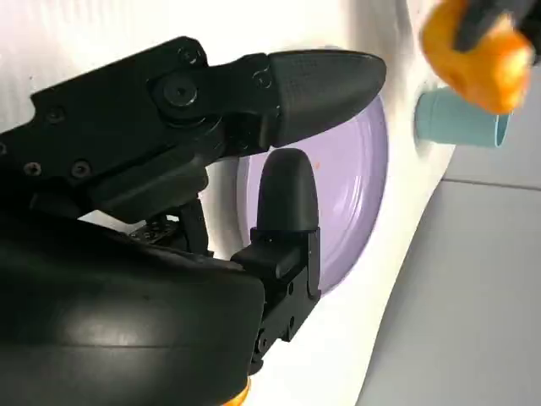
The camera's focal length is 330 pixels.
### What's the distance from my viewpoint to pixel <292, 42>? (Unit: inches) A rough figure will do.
9 inches.

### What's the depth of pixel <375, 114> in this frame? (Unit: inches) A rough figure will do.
13 inches.

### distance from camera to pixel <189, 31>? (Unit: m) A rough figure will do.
0.18 meters.

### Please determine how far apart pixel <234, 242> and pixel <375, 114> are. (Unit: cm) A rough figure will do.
20 centimeters.

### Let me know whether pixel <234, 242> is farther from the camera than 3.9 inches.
Yes.

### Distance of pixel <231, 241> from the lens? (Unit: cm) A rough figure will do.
23 centimeters.

